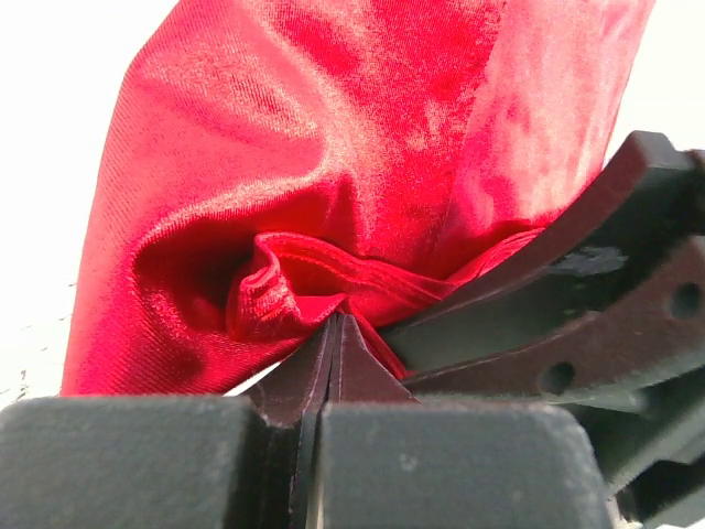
### Compare the depth of pixel (95, 344) and pixel (528, 281); which is closer to the camera?
pixel (95, 344)

### At what distance from the camera does pixel (223, 135) appear?
107 mm

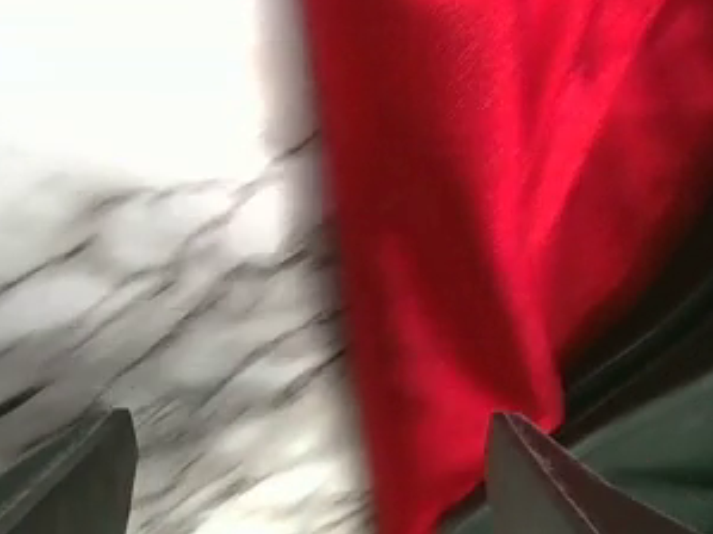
### Compare the depth of pixel (656, 342) and pixel (439, 91); which is closer to the camera?
pixel (439, 91)

### At what distance from the camera does pixel (525, 308) appear?
171 mm

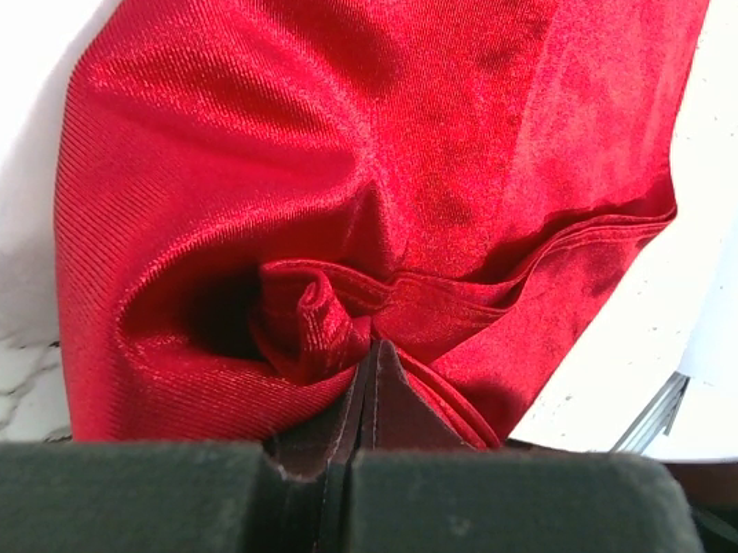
### Compare the depth of pixel (444, 143) and pixel (203, 407); which is closer to the camera?
pixel (203, 407)

### At what distance from the camera does pixel (182, 204) appear?
92 mm

